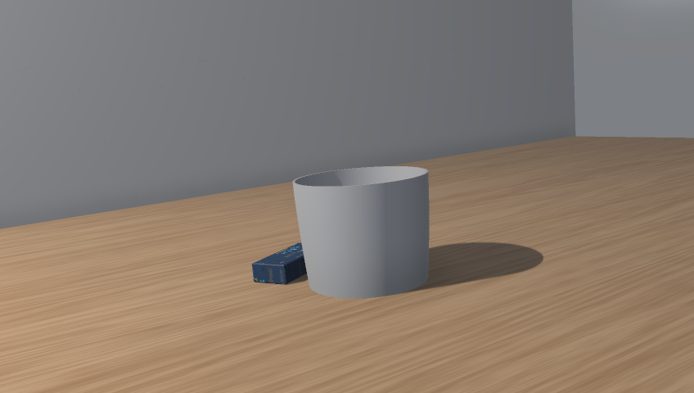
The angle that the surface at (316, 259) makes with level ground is 85 degrees.
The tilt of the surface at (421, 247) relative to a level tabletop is 86 degrees.
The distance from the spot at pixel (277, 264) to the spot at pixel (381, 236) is 102 mm.
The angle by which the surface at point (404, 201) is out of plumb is 3 degrees.
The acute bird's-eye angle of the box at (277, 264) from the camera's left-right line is 62 degrees.
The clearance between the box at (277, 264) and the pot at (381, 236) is 11 mm.
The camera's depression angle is 9 degrees.
